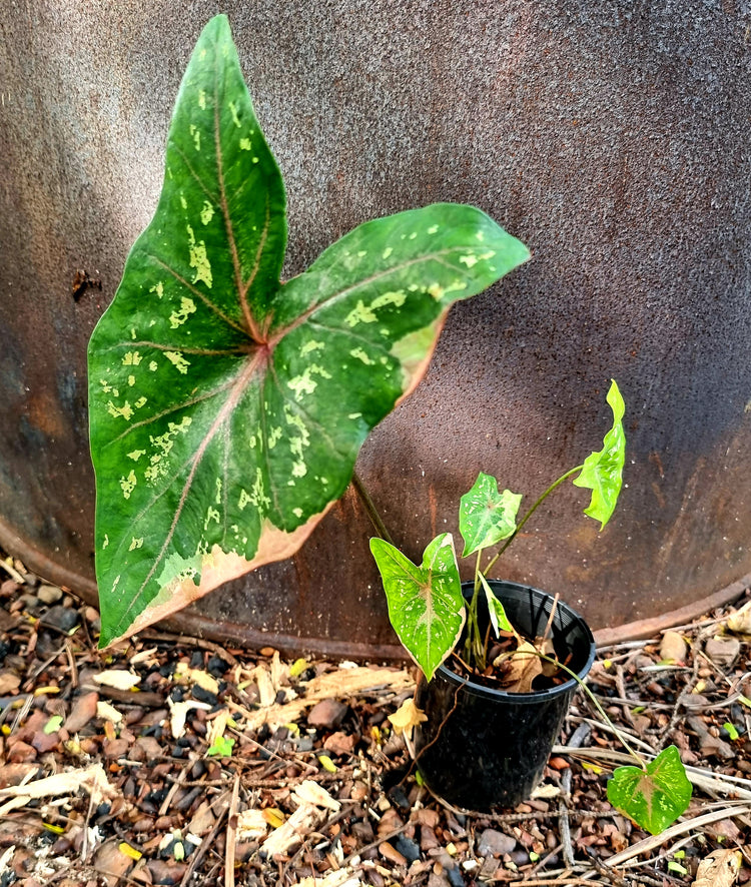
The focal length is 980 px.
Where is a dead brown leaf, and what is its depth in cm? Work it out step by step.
Location: (520, 669)
Edge pixels: (508, 692), (532, 645)
Apparent span = √((532 - 508)² + (692 - 645)²) = 53 px
Physical span ≈ 4.1 cm
Distance = focal length × physical span / apparent span = 980 × 4.1 / 53 = 75.8 cm
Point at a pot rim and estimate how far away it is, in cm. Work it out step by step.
Location: (536, 693)
Edge pixels: (434, 679), (588, 625)
Apparent span = √((588 - 434)² + (679 - 625)²) = 163 px
Physical span ≈ 11.9 cm
Distance = focal length × physical span / apparent span = 980 × 11.9 / 163 = 71.5 cm
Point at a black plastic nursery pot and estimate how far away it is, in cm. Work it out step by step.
Location: (499, 721)
Edge pixels: (449, 801), (559, 601)
Apparent span = √((559 - 449)² + (801 - 601)²) = 228 px
Physical span ≈ 17.8 cm
Distance = focal length × physical span / apparent span = 980 × 17.8 / 228 = 76.5 cm
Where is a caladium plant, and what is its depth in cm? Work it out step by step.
Location: (249, 356)
Edge pixels: (109, 642), (229, 31)
Apparent span = √((229 - 109)² + (642 - 31)²) = 623 px
Physical span ≈ 37.1 cm
Distance = focal length × physical span / apparent span = 980 × 37.1 / 623 = 58.4 cm
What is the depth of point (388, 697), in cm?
88.8
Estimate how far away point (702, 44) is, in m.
0.697
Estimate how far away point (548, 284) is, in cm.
75.9
